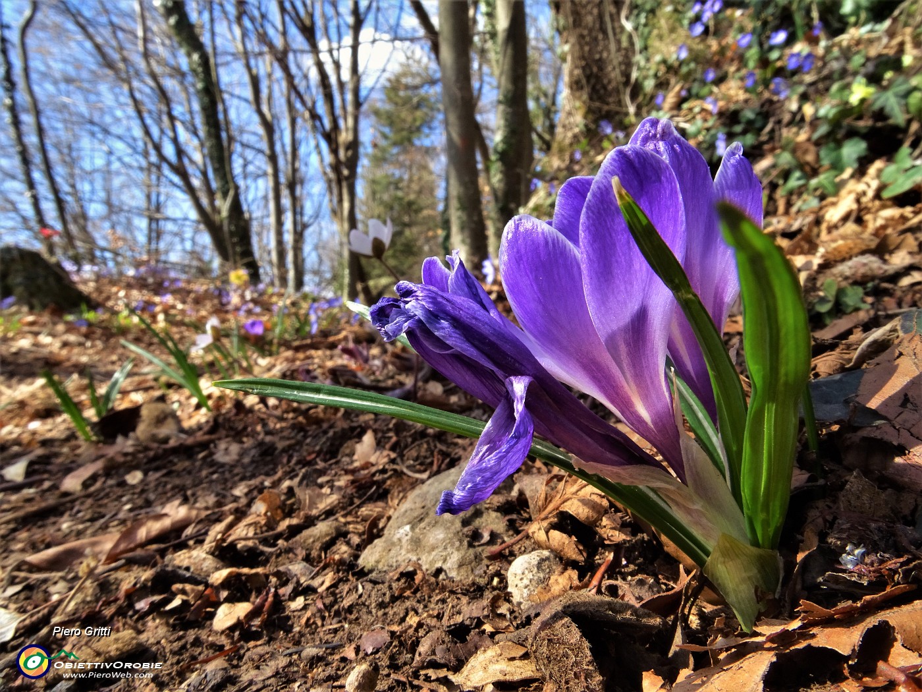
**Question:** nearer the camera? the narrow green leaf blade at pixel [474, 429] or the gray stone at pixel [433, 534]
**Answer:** narrow green leaf blade

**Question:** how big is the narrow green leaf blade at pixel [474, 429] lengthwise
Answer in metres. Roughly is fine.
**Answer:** 0.11

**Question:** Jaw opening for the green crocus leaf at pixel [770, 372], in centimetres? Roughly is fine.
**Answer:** 1

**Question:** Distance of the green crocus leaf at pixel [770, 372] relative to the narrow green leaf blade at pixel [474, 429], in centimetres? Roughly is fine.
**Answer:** 6

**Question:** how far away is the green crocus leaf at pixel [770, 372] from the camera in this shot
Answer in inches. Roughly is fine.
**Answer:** 4

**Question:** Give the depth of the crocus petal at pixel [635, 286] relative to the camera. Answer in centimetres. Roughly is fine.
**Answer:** 10

